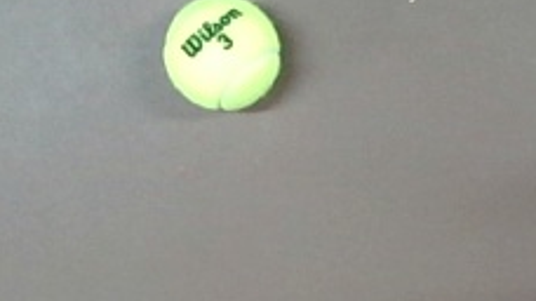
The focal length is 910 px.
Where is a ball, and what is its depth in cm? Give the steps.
Location: (222, 48)
Endpoints: (165, 51), (280, 51)
Size in the image = 280 − 165 = 115 px
True size ≈ 6.6 cm
Depth = focal length × true size ÷ size in the image = 910 × 6.6 ÷ 115 = 52.2 cm
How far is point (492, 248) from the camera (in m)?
0.607
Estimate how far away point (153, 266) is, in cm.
59.9
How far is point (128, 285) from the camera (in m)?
0.601
